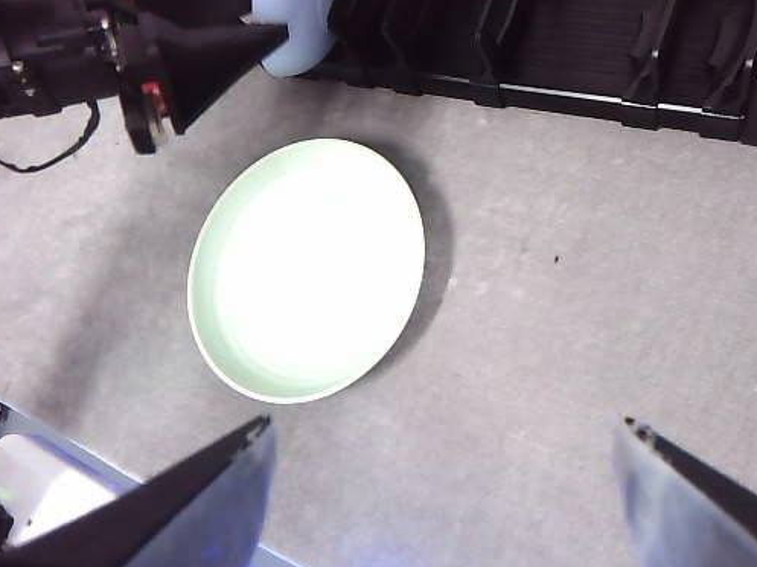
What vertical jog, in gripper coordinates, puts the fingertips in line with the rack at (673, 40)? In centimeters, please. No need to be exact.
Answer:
up: 7 centimeters
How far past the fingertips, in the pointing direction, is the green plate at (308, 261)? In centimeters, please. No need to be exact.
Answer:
39 centimeters
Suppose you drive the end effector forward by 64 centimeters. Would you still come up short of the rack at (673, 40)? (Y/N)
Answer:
N
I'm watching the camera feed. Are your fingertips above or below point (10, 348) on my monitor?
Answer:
below
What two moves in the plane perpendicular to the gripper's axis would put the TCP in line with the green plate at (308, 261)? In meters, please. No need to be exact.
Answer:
left: 0.11 meters and down: 0.09 meters
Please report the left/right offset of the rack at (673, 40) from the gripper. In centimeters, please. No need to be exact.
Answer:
right: 14 centimeters
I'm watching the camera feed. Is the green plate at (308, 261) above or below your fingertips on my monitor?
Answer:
above
